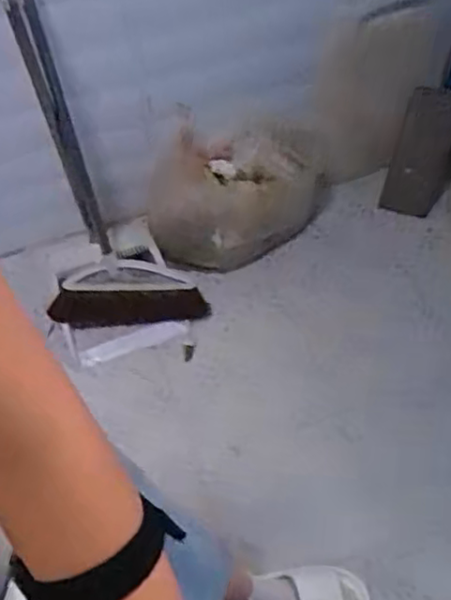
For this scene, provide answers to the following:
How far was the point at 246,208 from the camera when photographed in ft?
4.426

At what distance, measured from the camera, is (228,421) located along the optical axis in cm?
138.8

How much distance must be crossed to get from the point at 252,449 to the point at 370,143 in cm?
71.1

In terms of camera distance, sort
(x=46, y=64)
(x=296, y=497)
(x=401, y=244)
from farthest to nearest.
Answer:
1. (x=401, y=244)
2. (x=296, y=497)
3. (x=46, y=64)

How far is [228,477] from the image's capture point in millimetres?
1341

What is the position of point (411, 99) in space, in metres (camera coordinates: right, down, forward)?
(0.378, -0.407, 1.337)

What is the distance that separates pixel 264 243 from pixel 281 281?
0.336 ft

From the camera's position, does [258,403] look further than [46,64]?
Yes

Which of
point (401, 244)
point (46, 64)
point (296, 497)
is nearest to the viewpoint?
point (46, 64)

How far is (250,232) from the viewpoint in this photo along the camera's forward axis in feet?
4.533

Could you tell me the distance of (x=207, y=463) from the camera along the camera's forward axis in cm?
134.4

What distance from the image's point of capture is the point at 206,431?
1370 mm

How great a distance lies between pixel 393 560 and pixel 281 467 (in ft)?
0.939

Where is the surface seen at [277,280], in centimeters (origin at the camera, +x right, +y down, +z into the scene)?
(11.5, -4.3, 145.5)

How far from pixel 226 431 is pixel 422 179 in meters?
0.748

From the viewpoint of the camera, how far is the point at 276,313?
4.796ft

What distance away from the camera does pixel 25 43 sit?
1034mm

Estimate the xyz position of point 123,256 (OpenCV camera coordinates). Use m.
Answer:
(-0.217, -0.092, 1.388)

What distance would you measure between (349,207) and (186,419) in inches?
25.28

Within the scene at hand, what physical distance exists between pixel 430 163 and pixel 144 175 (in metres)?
0.654

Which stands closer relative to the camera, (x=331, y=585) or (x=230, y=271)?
(x=331, y=585)

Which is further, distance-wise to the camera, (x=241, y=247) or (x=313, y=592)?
(x=241, y=247)

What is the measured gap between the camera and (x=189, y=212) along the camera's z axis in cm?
138.0
